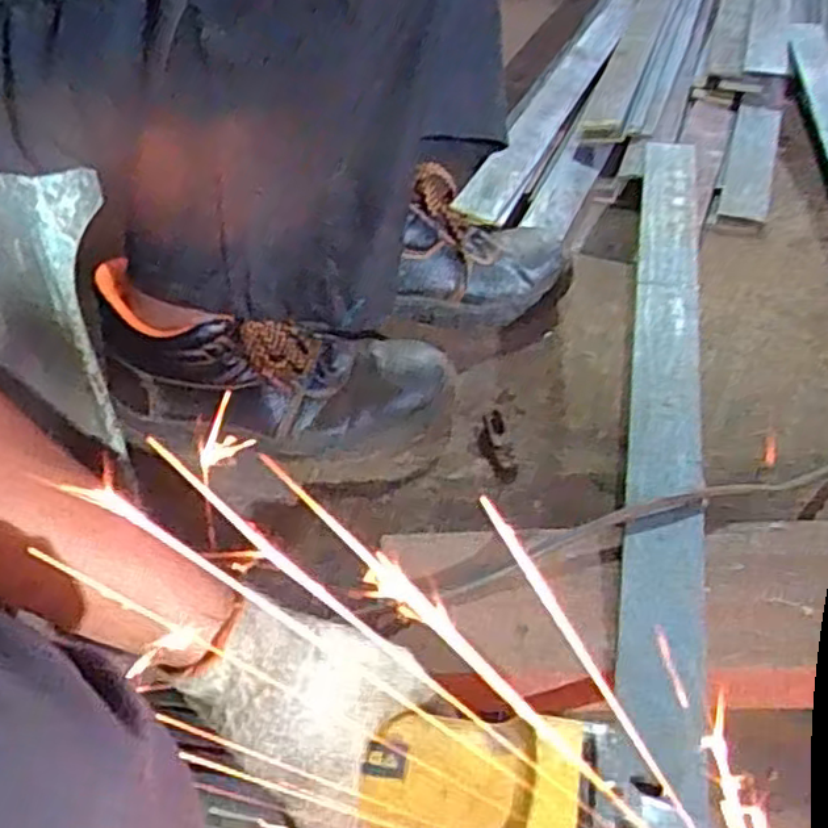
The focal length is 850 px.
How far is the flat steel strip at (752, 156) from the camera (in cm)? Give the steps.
Edge pixels: (757, 106), (740, 222)
Real size ≈ 12.6 cm
Size in the image = √((757 - 740)² + (222 - 106)²) = 117 px
Depth = focal length × real size / size in the image = 850 × 12.6 / 117 = 91.5 cm
